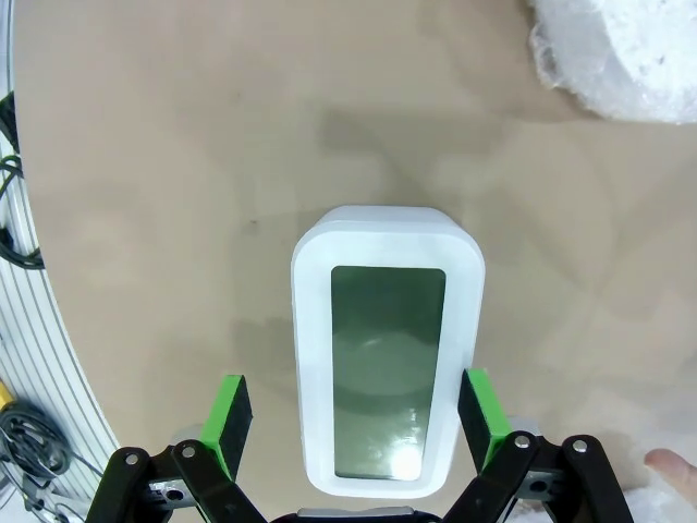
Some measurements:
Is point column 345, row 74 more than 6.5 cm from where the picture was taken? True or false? true
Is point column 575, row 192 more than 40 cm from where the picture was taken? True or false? false
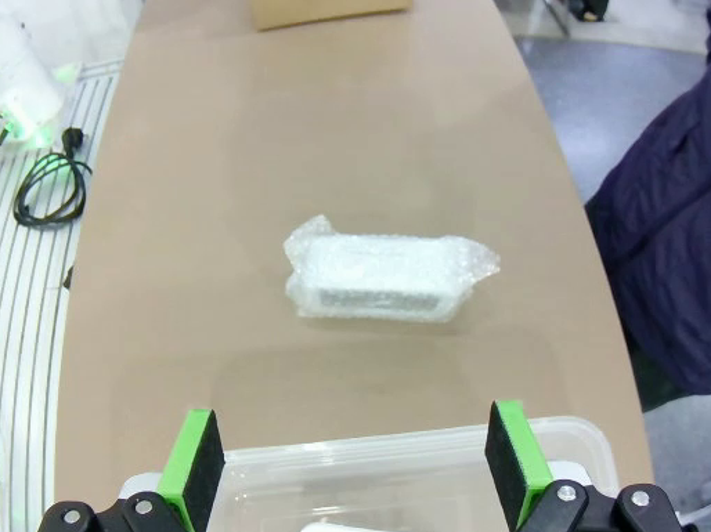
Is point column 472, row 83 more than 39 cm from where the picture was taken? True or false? true
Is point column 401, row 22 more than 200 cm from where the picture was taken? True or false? false
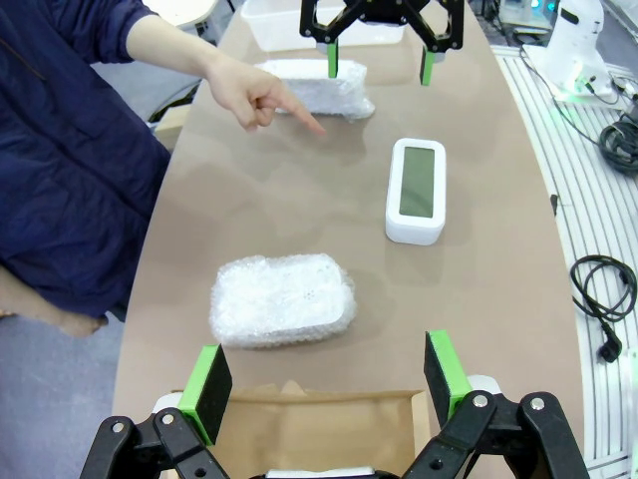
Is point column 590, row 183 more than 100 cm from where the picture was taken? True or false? false
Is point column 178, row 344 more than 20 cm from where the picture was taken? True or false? true
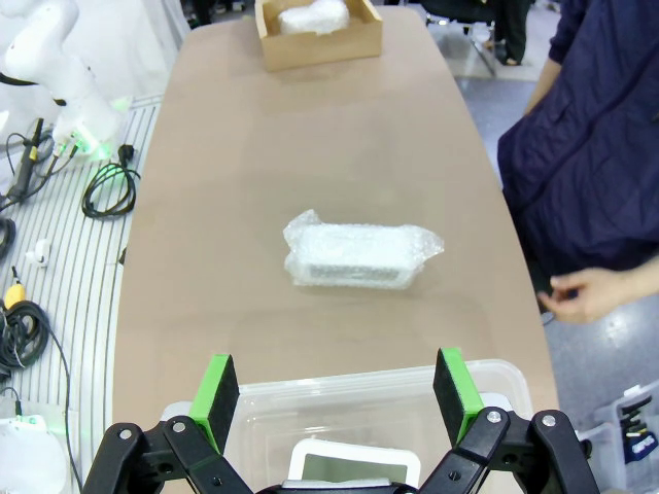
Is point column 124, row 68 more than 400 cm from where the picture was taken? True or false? false
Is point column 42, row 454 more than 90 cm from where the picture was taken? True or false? false
